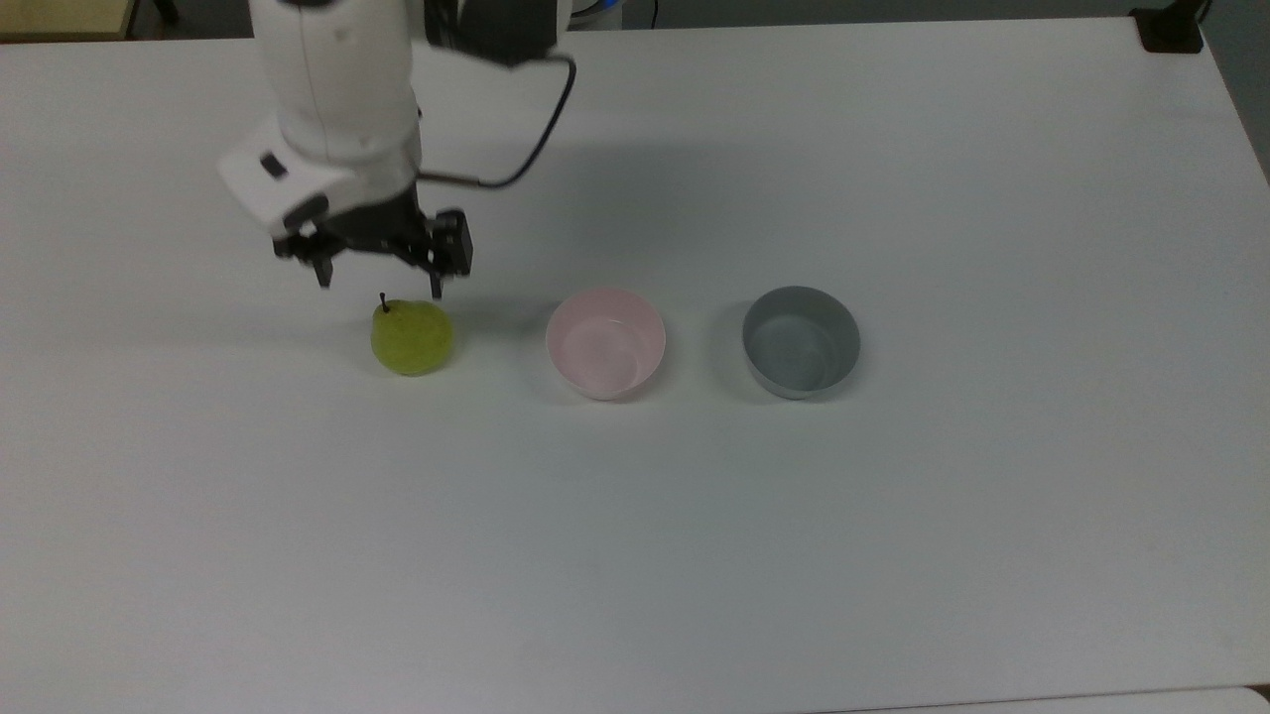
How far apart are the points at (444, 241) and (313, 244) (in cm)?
11.9
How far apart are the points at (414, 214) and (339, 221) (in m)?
0.06
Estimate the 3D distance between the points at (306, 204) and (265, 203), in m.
0.03
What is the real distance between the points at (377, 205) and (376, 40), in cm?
15.1
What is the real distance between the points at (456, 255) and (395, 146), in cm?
14.4
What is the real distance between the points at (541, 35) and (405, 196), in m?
0.15
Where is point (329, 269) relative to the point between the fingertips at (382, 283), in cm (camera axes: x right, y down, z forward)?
-4.1, -1.1, -1.2
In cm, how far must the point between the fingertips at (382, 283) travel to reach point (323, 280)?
4.8
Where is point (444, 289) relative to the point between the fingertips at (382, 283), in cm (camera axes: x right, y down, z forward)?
5.5, 0.6, -0.8
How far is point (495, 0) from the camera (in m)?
0.54
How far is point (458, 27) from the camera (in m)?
0.56
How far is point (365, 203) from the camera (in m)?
0.60
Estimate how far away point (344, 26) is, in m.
0.47
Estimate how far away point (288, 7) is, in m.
0.46
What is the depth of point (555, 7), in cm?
55.4
